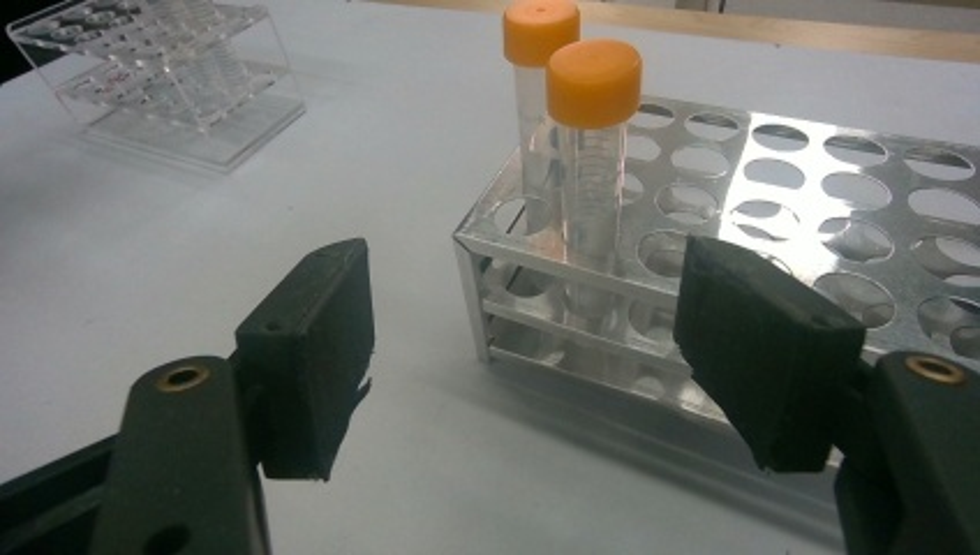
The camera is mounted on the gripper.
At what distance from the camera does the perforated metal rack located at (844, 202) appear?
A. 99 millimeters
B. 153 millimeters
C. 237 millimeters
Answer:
B. 153 millimeters
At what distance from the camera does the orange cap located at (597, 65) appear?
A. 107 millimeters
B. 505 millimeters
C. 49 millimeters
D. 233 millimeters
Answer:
A. 107 millimeters
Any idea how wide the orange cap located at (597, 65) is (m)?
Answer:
0.020 meters
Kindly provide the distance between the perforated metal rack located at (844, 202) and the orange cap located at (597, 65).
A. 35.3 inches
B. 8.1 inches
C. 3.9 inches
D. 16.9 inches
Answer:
C. 3.9 inches
